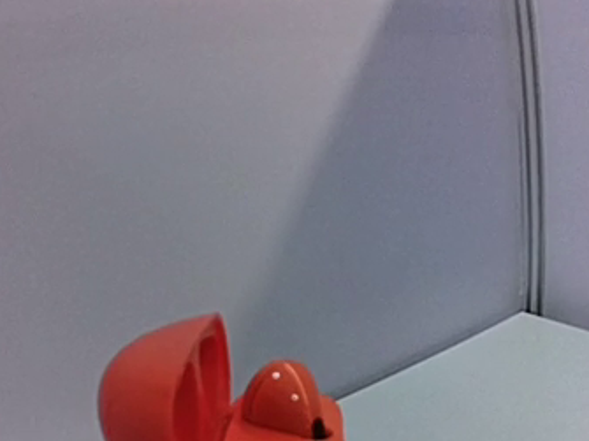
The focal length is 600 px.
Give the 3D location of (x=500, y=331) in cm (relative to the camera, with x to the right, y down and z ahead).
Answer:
(33.9, 17.7, 93.3)

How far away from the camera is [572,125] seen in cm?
91.3

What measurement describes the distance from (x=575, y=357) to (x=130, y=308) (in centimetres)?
63.3

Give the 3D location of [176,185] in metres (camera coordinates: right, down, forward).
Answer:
(-0.124, -0.038, 0.625)

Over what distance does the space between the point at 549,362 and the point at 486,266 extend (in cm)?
20.2

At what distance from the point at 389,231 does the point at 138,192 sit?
36.1 centimetres

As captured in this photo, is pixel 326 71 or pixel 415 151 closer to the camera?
pixel 326 71

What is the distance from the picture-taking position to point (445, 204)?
2.864 feet

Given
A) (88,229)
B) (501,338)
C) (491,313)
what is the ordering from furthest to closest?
(491,313) → (501,338) → (88,229)

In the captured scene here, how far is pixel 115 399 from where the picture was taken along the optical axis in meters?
0.080

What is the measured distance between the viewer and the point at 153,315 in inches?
24.66

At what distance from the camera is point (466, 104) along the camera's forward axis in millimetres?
877

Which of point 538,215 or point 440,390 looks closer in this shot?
point 440,390

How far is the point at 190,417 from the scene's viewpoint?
0.084 m

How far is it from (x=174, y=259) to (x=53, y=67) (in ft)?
0.784

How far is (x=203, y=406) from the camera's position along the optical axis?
9.0 centimetres

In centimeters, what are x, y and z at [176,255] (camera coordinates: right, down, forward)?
(-12.7, 3.7, 63.4)

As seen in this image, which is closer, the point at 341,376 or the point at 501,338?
the point at 341,376

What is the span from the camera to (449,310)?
35.75 inches

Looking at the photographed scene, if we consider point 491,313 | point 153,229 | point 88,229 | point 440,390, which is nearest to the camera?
point 88,229

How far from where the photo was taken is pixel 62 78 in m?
0.542

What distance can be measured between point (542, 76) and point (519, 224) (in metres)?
0.257

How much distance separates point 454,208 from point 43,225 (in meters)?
0.590
